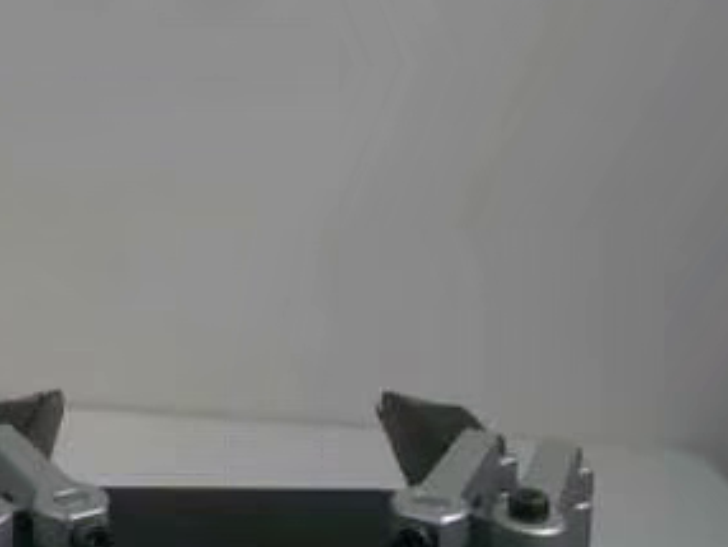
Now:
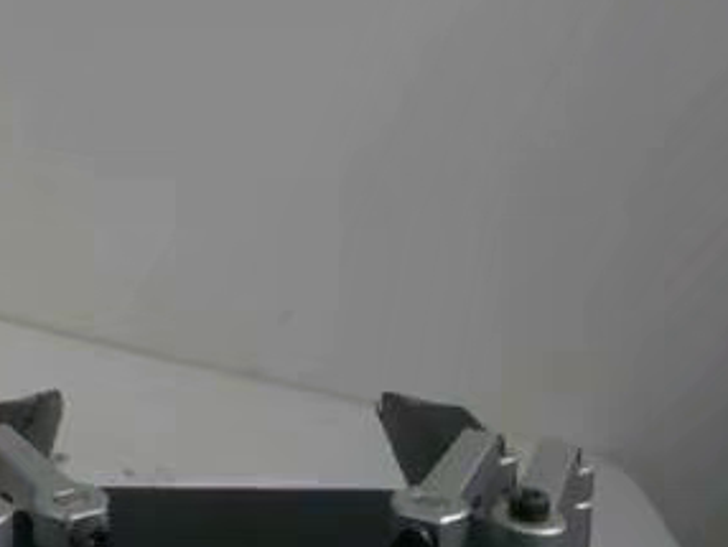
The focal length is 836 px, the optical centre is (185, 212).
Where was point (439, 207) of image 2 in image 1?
[480, 238]
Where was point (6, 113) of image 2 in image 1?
[57, 216]
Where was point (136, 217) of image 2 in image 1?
[194, 292]
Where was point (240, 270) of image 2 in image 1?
[301, 327]
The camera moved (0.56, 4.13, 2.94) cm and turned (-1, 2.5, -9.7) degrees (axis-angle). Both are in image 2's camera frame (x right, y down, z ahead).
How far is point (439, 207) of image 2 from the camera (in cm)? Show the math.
In image 1: (480, 238)
Lens distortion: small
Without the rotation = (480, 238) rotated by (1, -2.5, 9.7) degrees = (432, 269)
Parallax in y = 269 - 207 = 62 px
Pixels from centre = 269 - 212 = 57 px
Depth = (focal length × move down - pixels from centre × move ahead) / parallax = (836 × 4.13 - 57 × 2.94) / 62 = (3452.68 - 167.58) / 62 = 3285.1 / 62 = 53.0 cm
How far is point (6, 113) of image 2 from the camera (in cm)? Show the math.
In image 1: (57, 216)
Lens distortion: small
Without the rotation = (57, 216) rotated by (1, -2.5, 9.7) degrees = (22, 177)
Parallax in y = 177 - 113 = 64 px
Pixels from centre = 177 - 212 = -35 px
Depth = (focal length × move down - pixels from centre × move ahead) / parallax = (836 × 4.13 - (-35) × 2.94) / 64 = (3452.68 - (-102.9)) / 64 = 3555.58 / 64 = 55.6 cm
